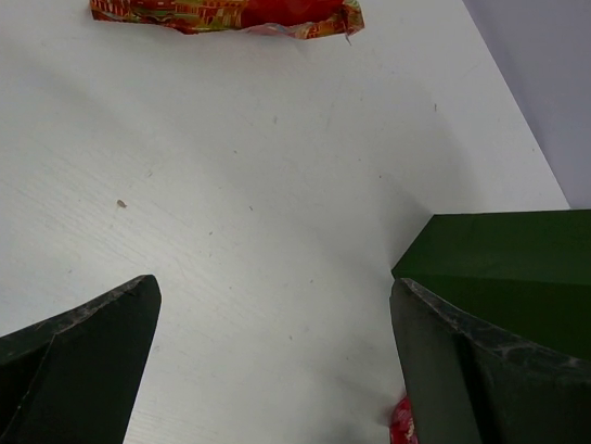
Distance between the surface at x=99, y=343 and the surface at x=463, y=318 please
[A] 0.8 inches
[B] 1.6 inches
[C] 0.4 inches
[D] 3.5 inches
D
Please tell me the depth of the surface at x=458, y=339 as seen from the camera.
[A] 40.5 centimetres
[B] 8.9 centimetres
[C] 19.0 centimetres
B
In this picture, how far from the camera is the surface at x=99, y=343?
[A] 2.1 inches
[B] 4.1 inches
B
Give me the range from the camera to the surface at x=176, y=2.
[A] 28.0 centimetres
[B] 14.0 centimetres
A
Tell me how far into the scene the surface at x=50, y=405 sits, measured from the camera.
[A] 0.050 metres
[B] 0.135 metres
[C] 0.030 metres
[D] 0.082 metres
D
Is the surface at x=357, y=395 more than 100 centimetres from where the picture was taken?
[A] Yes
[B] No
B
